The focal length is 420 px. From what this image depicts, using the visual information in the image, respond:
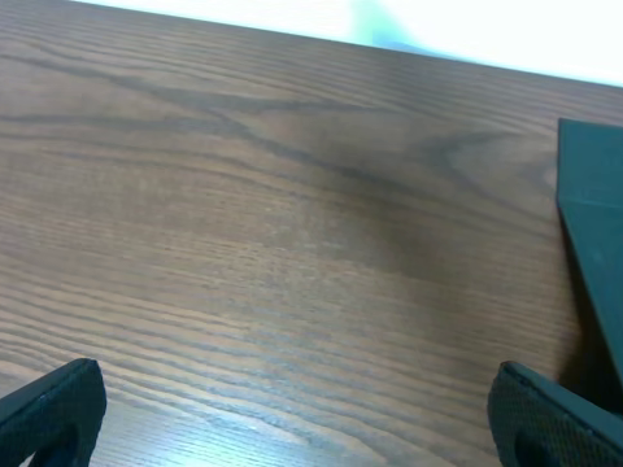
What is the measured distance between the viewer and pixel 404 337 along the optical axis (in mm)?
338

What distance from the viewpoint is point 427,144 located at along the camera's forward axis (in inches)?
14.99

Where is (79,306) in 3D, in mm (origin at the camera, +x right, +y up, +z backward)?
(-191, -60, -338)

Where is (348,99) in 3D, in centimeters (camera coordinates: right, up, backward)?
(3.4, 12.4, -39.1)

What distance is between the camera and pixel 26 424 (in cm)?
6.9

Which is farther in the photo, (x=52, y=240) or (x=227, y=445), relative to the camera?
(x=52, y=240)

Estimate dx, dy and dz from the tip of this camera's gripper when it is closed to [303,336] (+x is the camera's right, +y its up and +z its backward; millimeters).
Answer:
(-2, -48, -241)

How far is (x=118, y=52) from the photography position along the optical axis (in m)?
0.399

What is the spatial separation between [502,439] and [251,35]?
1.334 feet

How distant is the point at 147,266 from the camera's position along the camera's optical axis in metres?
0.347

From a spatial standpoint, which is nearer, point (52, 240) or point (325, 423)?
point (325, 423)

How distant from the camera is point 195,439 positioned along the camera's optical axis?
31.5 centimetres

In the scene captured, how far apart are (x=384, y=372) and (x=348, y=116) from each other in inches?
8.82

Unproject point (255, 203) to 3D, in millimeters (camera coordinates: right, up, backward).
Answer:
(-49, 26, -363)

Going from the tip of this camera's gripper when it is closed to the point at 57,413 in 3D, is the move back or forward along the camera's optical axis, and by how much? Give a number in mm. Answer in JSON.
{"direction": "back", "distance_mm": 17}

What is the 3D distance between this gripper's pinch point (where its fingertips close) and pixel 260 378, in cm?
24.8

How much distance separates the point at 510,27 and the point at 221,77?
0.860 feet

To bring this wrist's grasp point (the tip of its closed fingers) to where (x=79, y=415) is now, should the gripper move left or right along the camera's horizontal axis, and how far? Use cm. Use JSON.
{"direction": "left", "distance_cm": 4.3}

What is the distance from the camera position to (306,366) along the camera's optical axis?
33.1 cm

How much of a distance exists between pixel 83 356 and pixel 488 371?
32.0 cm

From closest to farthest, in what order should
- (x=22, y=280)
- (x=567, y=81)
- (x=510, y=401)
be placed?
(x=510, y=401) < (x=22, y=280) < (x=567, y=81)

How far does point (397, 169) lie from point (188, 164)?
0.185m

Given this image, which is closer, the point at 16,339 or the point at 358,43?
the point at 16,339

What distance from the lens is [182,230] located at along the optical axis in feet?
1.167

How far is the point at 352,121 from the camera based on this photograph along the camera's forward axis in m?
0.385

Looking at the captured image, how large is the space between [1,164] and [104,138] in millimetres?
96

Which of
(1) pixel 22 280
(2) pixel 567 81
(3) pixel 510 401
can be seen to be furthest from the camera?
(2) pixel 567 81
